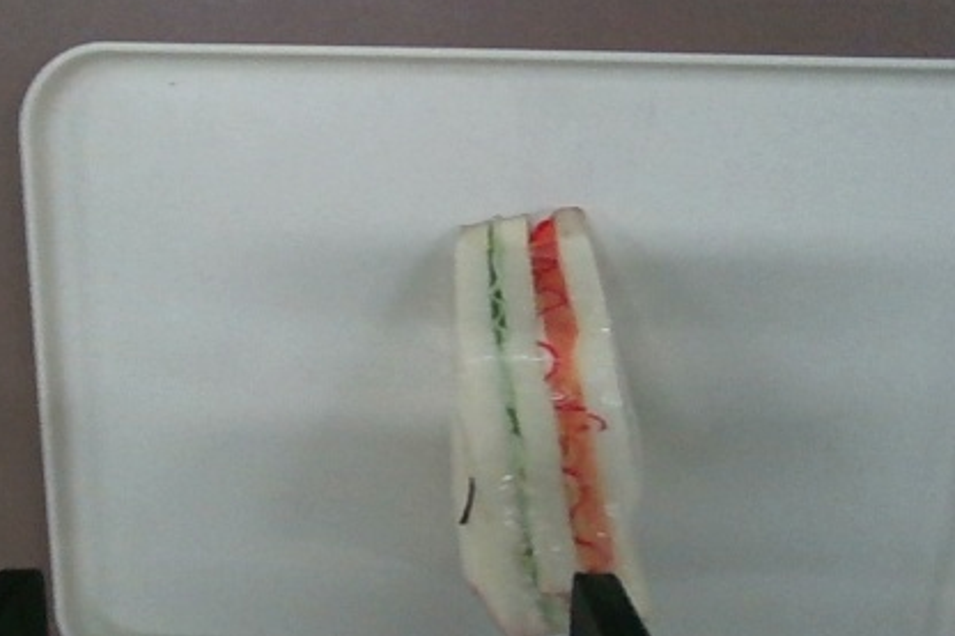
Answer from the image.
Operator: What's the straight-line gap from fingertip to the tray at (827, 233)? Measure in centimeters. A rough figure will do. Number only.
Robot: 26
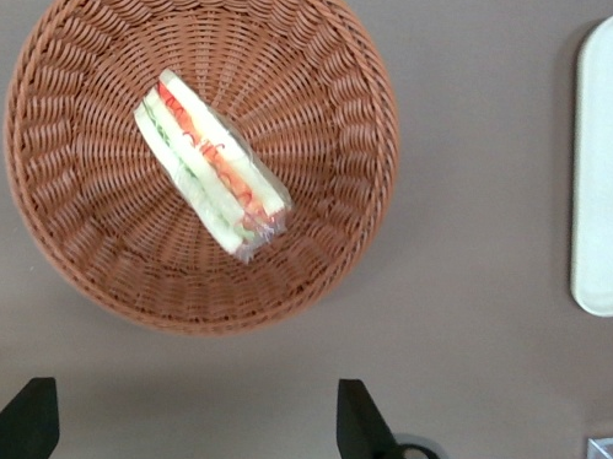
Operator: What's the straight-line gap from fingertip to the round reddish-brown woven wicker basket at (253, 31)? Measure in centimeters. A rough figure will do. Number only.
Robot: 29
